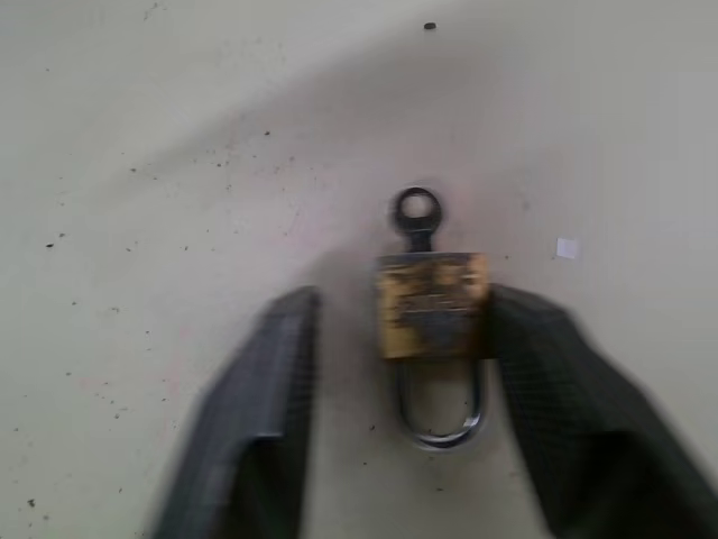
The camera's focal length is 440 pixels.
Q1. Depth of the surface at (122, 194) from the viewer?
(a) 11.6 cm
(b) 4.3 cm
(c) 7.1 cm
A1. (a)

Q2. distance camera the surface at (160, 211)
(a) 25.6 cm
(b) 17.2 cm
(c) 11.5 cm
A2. (c)

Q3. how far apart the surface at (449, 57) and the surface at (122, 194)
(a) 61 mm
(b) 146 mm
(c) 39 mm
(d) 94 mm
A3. (d)

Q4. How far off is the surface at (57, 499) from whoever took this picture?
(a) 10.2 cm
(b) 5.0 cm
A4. (a)

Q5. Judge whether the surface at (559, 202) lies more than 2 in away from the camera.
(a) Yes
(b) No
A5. (a)

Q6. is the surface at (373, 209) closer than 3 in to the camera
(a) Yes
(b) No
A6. (b)

